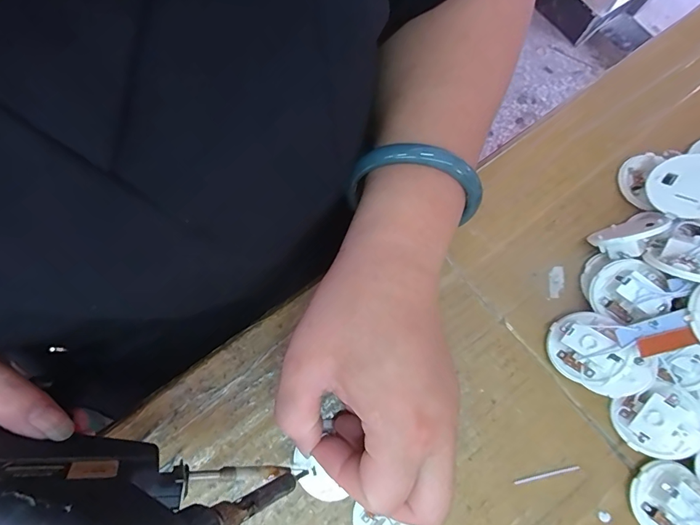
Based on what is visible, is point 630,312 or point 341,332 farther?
point 630,312

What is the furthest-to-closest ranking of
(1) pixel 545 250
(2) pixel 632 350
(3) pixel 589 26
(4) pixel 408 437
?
1. (3) pixel 589 26
2. (1) pixel 545 250
3. (2) pixel 632 350
4. (4) pixel 408 437

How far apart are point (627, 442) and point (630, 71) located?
249 millimetres

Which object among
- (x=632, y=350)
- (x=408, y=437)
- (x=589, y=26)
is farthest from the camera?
(x=589, y=26)

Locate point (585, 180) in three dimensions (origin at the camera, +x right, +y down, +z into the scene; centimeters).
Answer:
(15.4, -5.4, 28.8)

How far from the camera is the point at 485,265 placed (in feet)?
0.868

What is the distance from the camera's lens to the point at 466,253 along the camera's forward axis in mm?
265

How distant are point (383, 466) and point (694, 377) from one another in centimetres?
17.4

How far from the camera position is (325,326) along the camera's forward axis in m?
0.179

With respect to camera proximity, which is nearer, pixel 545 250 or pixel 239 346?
pixel 239 346

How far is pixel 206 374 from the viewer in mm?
233

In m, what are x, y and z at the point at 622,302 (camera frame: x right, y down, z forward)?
(0.147, 0.022, 0.240)

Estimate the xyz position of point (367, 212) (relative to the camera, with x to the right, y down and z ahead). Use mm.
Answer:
(7, -24, 196)

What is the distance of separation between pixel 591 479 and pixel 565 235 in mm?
139

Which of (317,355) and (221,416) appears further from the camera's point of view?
(221,416)

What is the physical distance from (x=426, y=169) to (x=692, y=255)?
0.482 feet

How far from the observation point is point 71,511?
12.4cm

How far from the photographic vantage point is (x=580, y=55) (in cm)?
134.7

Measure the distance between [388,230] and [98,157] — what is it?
11.9 centimetres

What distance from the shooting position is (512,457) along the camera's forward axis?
23.4 centimetres

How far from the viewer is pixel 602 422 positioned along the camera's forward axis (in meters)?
0.244

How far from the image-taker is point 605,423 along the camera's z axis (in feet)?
0.799

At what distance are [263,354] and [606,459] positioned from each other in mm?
197
